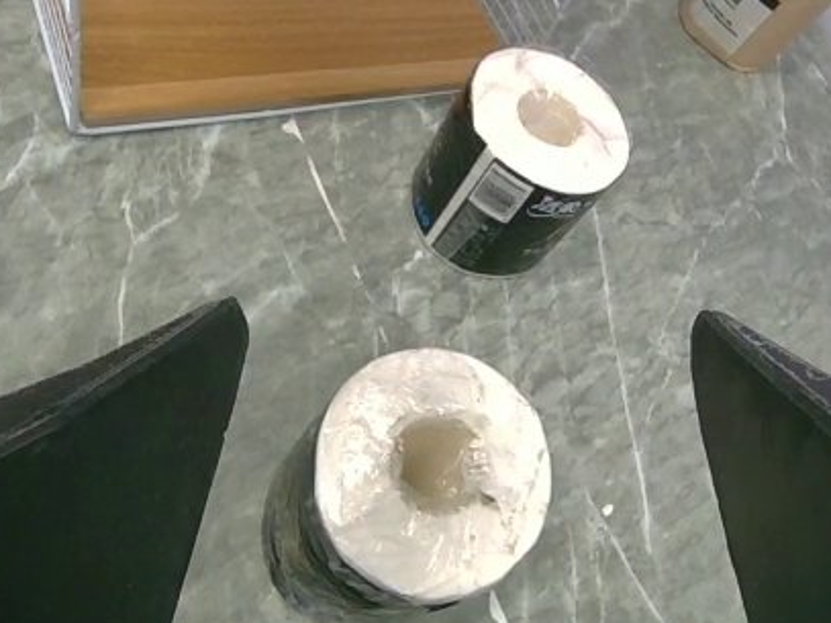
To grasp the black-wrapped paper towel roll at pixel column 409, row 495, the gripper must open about 9.2 cm.
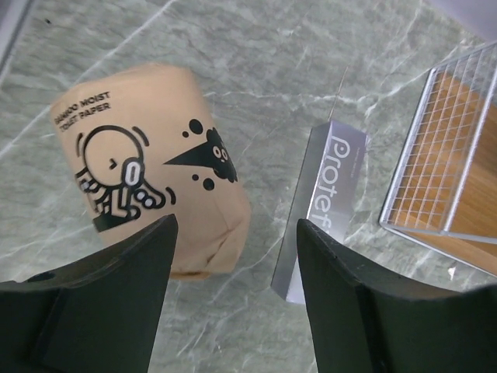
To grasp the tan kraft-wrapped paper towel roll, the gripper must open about 9.0 cm.
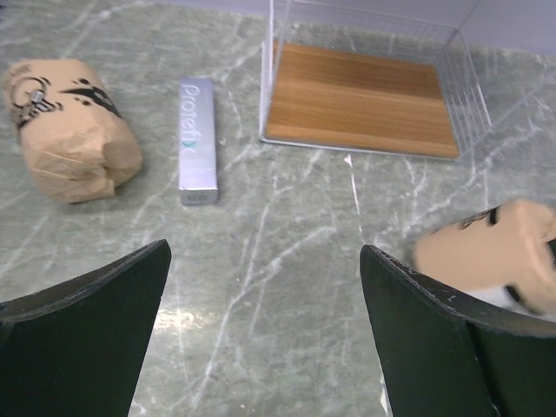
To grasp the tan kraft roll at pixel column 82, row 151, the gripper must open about 9.5 cm.
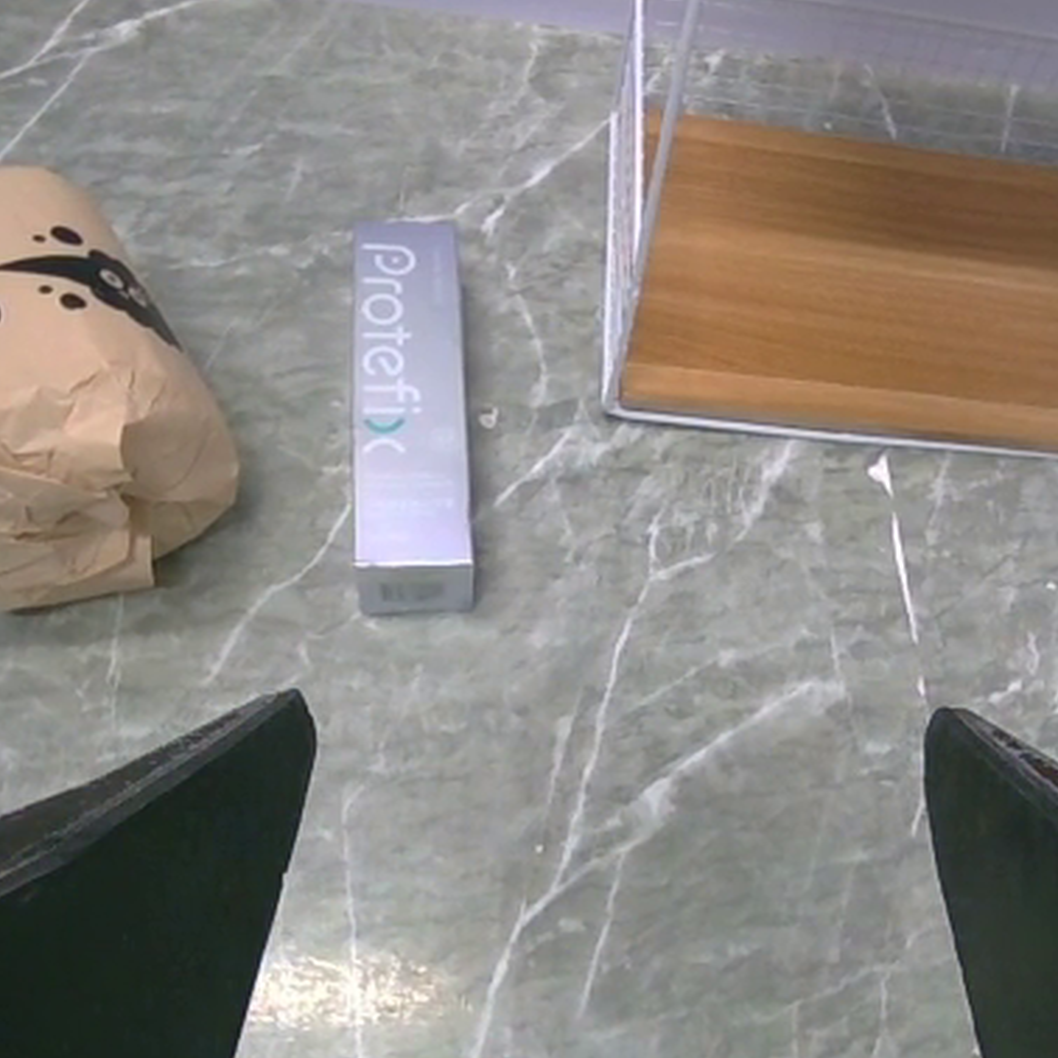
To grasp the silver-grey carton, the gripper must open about 4.1 cm.
